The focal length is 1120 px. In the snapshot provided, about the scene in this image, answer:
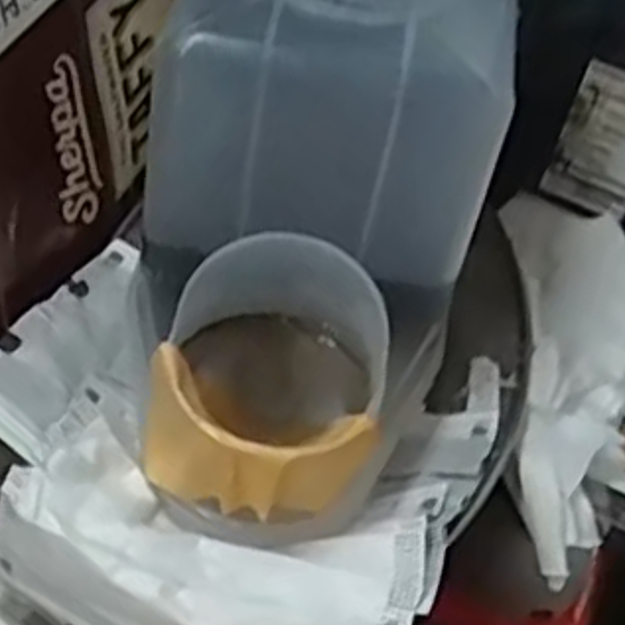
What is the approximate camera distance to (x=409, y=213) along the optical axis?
0.45 meters

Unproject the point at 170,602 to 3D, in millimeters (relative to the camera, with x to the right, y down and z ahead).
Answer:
(-52, 106, 402)

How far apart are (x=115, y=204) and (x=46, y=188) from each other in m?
0.06

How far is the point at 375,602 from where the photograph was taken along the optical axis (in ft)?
1.33

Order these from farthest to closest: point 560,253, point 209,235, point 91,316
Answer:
1. point 560,253
2. point 91,316
3. point 209,235

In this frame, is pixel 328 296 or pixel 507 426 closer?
pixel 328 296

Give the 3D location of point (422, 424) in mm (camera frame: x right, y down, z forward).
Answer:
(50, 51, 513)

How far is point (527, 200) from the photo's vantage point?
622 millimetres

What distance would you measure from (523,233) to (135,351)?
8.74 inches

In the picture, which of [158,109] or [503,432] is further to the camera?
[503,432]

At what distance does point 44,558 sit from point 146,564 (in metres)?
0.04

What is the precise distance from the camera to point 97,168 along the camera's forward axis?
1.792 ft

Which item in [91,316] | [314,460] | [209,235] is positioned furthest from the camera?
[91,316]

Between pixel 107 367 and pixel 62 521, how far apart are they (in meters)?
0.10

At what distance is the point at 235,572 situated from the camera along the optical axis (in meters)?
0.42

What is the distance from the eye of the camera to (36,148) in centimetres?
49.6

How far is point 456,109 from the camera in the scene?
417mm

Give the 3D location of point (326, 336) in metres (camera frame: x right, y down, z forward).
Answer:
(0.005, 0.010, 0.470)

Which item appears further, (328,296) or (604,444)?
(604,444)

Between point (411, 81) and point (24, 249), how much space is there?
0.20 meters

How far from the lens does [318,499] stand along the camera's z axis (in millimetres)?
427

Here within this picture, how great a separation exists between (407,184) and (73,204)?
0.577ft

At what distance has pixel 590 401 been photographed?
1.738 feet
